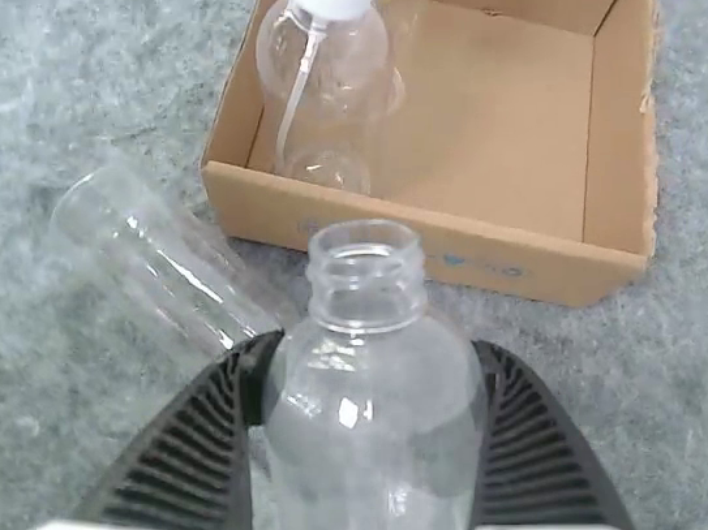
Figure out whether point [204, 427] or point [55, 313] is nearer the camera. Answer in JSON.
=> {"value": "point [204, 427]"}
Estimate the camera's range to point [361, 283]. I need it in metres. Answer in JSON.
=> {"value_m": 0.116}
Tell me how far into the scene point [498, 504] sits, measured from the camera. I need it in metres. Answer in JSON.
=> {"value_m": 0.084}
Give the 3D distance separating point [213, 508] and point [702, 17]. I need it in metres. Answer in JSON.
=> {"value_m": 0.345}
